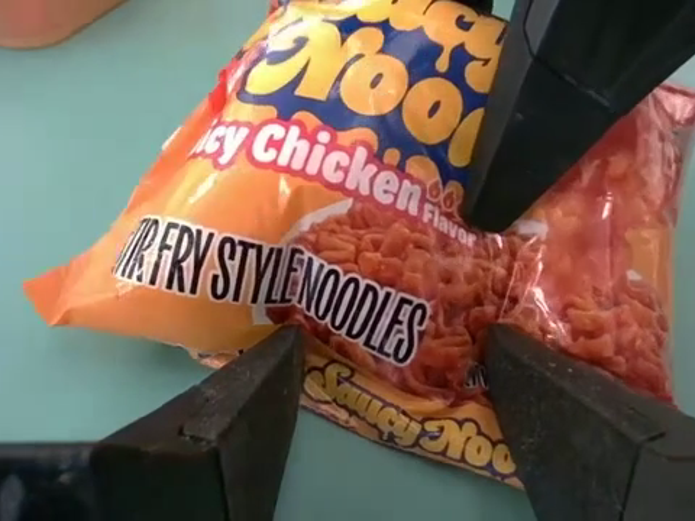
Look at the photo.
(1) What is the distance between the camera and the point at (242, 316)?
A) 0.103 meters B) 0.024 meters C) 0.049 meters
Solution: A) 0.103 meters
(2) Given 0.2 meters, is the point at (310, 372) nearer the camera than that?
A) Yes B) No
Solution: A) Yes
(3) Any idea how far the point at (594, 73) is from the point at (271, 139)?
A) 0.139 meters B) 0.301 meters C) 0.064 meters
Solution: C) 0.064 meters
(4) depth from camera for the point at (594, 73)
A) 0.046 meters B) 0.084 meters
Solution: B) 0.084 meters
